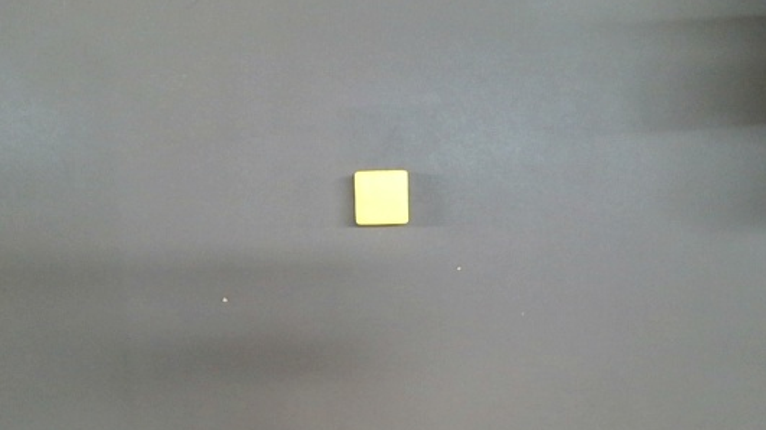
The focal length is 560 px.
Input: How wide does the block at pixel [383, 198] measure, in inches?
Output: The span of the block at pixel [383, 198] from edge to edge is 2.1 inches.
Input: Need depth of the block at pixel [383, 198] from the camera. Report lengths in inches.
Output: From the viewpoint of this photo, the block at pixel [383, 198] is 20.6 inches away.
